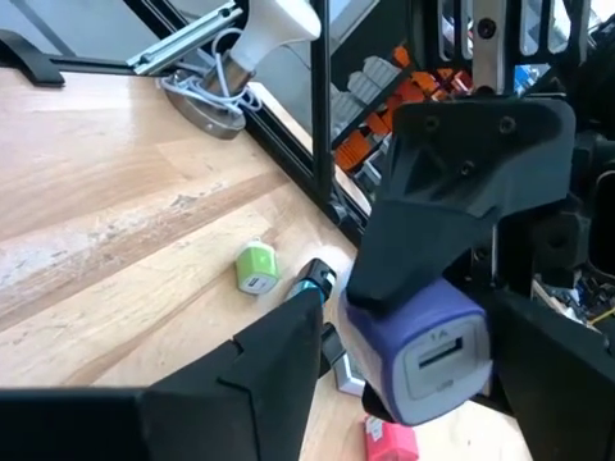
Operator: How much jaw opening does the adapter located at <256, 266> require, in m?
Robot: 0.035m.
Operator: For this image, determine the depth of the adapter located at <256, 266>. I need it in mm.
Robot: 344mm.
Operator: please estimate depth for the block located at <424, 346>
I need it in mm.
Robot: 94mm.
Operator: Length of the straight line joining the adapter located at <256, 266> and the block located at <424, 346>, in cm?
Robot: 27.0cm.
